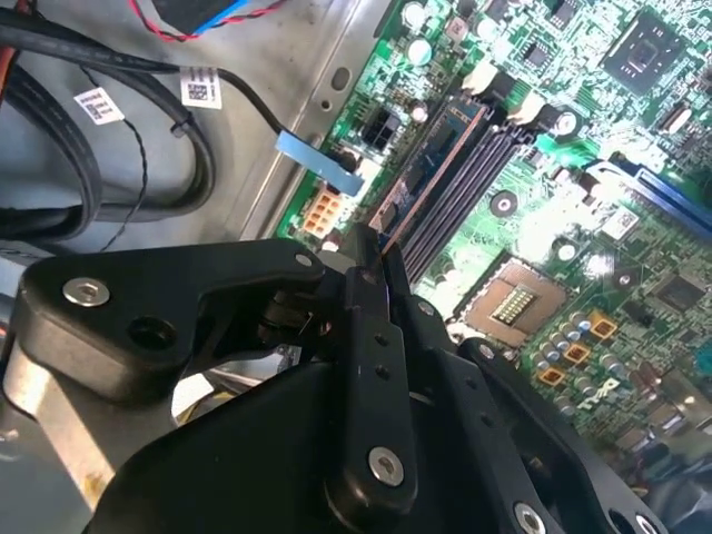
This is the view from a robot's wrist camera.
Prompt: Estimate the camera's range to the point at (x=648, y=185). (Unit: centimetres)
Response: 17.6 centimetres.

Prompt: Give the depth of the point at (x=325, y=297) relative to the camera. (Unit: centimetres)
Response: 11.1 centimetres.

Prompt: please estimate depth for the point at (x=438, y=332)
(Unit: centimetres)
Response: 11.5 centimetres.

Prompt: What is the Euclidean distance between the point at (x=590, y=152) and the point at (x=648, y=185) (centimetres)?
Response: 2.6 centimetres.

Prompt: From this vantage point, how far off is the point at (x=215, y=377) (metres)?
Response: 0.238 metres.

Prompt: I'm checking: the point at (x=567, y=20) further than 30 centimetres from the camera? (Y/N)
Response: N.

